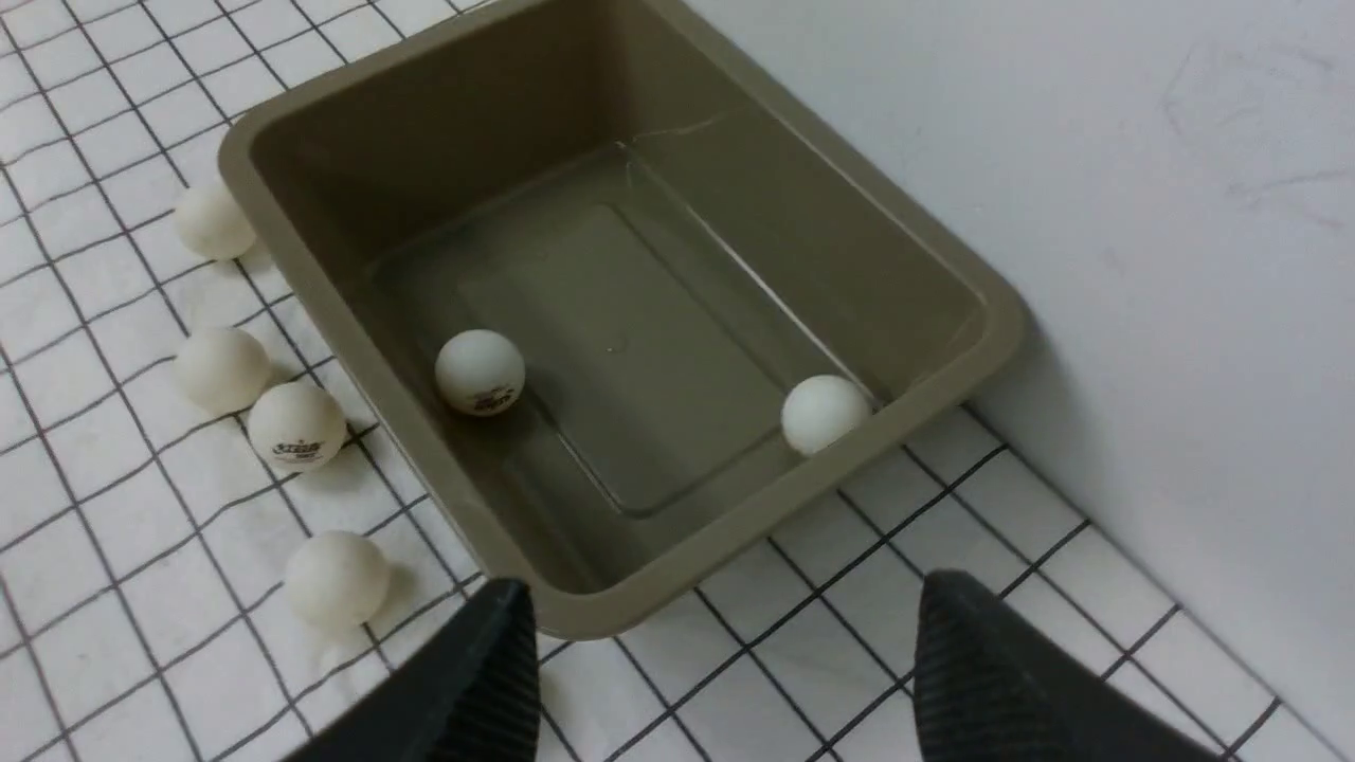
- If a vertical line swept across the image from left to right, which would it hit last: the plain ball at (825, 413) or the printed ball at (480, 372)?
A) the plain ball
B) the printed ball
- A
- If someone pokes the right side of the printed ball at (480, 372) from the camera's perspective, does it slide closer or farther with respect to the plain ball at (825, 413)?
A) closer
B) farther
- B
